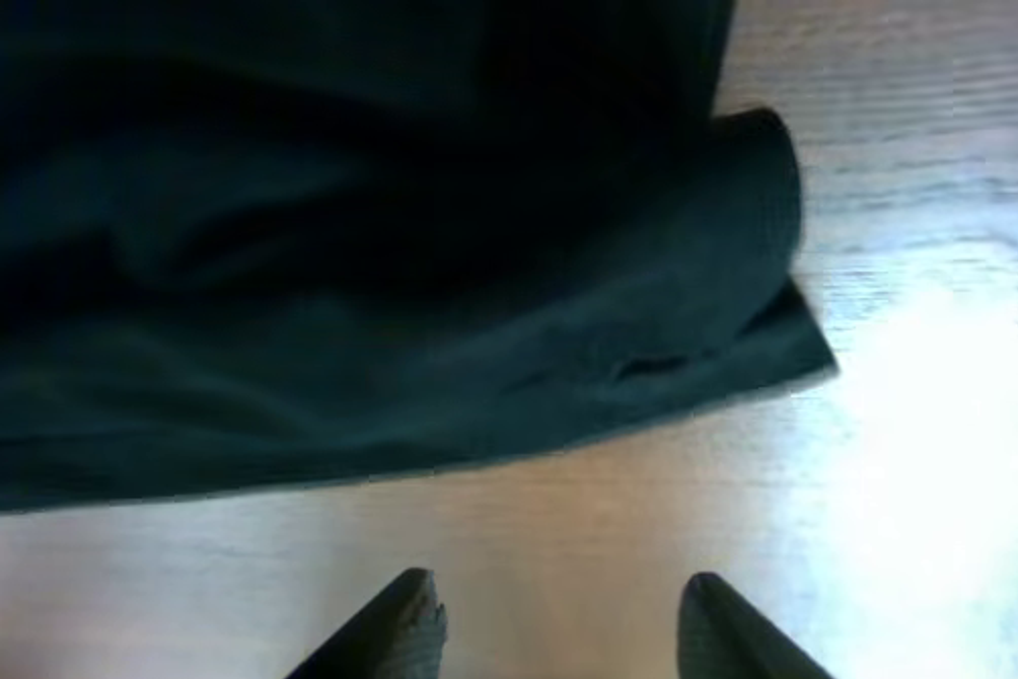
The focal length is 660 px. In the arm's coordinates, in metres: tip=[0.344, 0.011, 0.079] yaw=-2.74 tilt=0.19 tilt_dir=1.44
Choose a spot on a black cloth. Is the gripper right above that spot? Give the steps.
Black cloth: pixel (345, 240)
Going straight down, the gripper lands at: (591, 321)
Offset right in the picture ≈ -0.064 m
Offset up in the picture ≈ 0.013 m
Picture right, in the arm's axes = (cos(yaw), sin(yaw)) = (cos(-2.74), sin(-2.74)) = (-0.920, -0.391)
Picture up, in the arm's axes = (-sin(yaw), cos(yaw)) = (0.391, -0.920)
Move = offset right × picture right + offset up × picture up = -0.064 × (-0.920, -0.391) + 0.013 × (0.391, -0.920) = (0.064, 0.013) m
Goal = tip + move = (0.344, 0.011) + (0.064, 0.013) = (0.408, 0.024) m
Length of the move = √(0.064² + 0.013²) = 0.065 m
Lined up (within 0.02 m)? 0.065 ≥ 0.02, so no
